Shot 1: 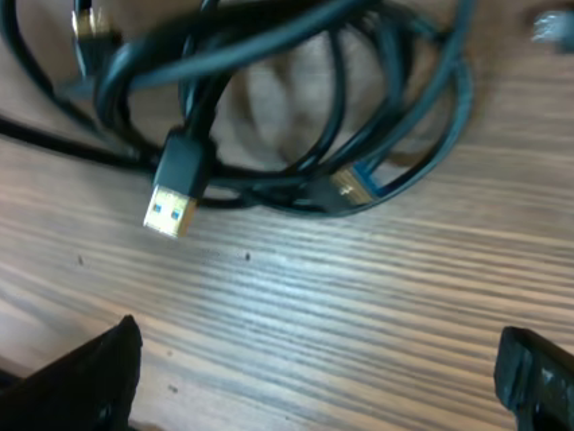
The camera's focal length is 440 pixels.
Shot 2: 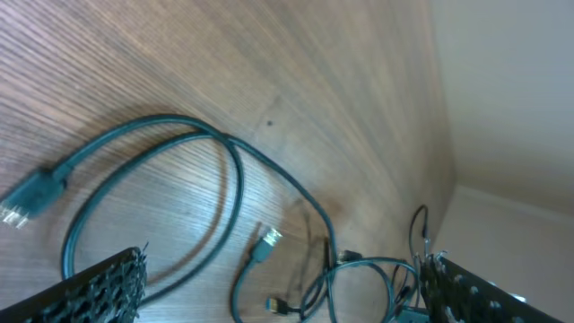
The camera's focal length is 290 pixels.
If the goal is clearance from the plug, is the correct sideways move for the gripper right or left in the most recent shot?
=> right
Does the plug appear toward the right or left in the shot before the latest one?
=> left
